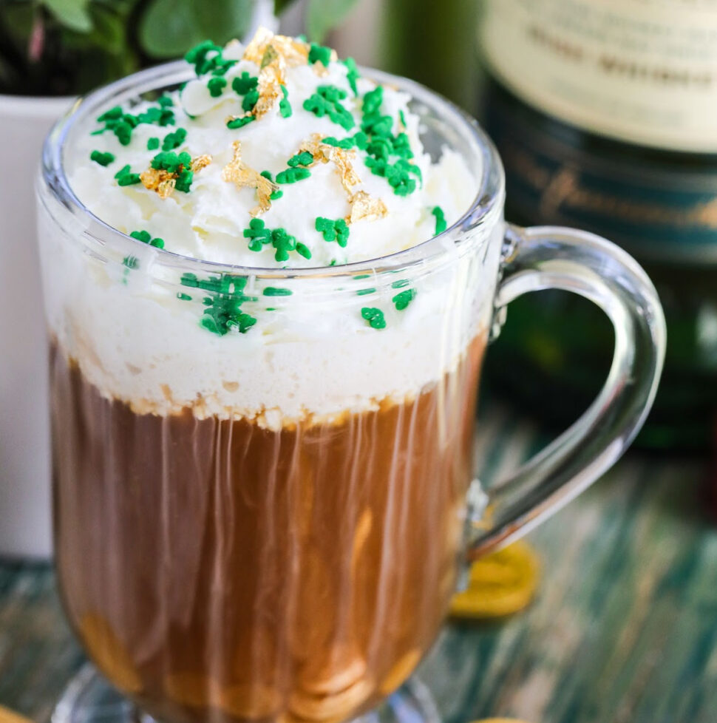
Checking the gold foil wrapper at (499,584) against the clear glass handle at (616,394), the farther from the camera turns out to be the gold foil wrapper.
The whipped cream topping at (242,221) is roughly 7.2 cm across.
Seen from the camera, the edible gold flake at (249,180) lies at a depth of 26.6 cm.
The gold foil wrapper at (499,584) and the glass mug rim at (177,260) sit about 13.8 cm from each other.
